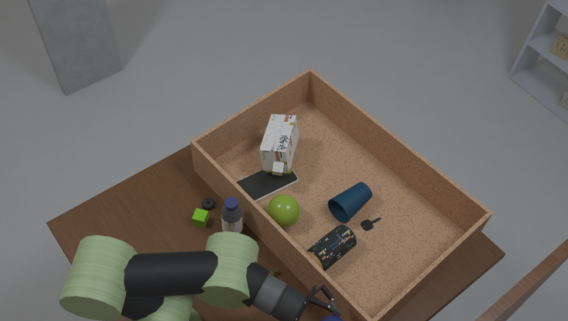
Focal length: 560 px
**Question:** Can you tell how far the spot at column 471, row 187 is from the camera? Measure in m.
**Answer:** 2.53 m

**Question:** what depth is the jar at column 333, row 246 at
Measure in m.
**Answer:** 1.27 m

**Question:** The spot at column 504, row 126 or the box at column 279, row 141, which one's closer?
**Answer:** the box at column 279, row 141

**Question:** At what distance from the camera does the bottle at column 231, row 216 appear? Measure in m.
**Answer:** 1.27 m

